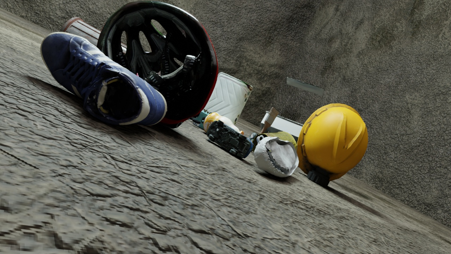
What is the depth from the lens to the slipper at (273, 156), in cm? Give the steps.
Edge pixels: (253, 156), (297, 156)
Real size across the view ≈ 10.3 cm
Apparent size = 297 - 253 = 44 px
Focal length ≈ 320 px
Depth = focal length × real size / apparent size = 320 × 10.3 / 44 = 74.9 cm
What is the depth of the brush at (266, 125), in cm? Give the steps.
Edge pixels: (276, 109), (252, 142)
Real size across the view ≈ 11.9 cm
Apparent size = √((276 - 252)² + (142 - 109)²) = 41 px
Depth = focal length × real size / apparent size = 320 × 11.9 / 41 = 92.9 cm
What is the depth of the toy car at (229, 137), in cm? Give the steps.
Edge pixels: (208, 127), (250, 152)
Real size across the view ≈ 11.2 cm
Apparent size = √((250 - 208)² + (152 - 127)²) = 49 px
Depth = focal length × real size / apparent size = 320 × 11.2 / 49 = 73.1 cm
